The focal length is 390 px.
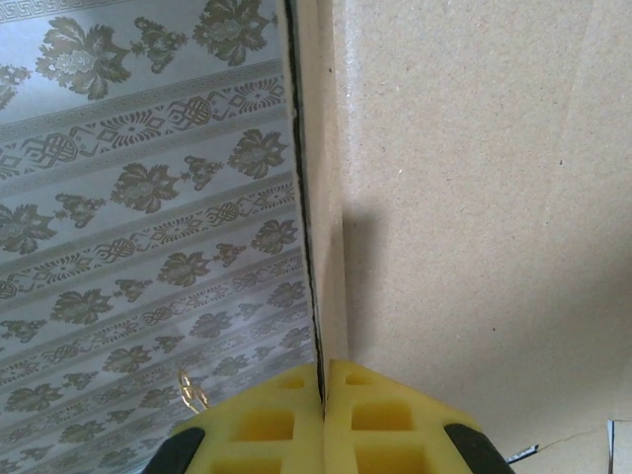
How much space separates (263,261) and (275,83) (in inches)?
10.55

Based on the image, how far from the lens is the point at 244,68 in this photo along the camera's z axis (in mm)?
395

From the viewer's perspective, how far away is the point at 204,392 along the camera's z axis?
0.75 m

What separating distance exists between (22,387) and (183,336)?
0.731ft

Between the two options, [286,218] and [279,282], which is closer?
[286,218]

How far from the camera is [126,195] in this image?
0.43 meters

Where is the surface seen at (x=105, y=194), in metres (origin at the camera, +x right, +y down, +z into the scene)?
(-0.233, -0.046, 0.417)

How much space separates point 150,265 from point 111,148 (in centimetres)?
17.0

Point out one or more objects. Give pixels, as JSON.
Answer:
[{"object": "broad panel", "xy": [474, 197]}]

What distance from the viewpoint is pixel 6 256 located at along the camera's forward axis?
41.3 cm

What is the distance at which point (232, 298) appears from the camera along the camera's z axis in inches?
24.13

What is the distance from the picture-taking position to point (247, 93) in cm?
41.3

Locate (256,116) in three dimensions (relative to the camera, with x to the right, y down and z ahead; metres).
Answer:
(-0.071, -0.136, 0.434)

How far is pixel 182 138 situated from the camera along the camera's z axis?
16.32 inches

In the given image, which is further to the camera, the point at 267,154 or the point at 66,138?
the point at 267,154

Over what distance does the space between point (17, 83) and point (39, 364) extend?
0.39m

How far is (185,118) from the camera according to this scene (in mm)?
403
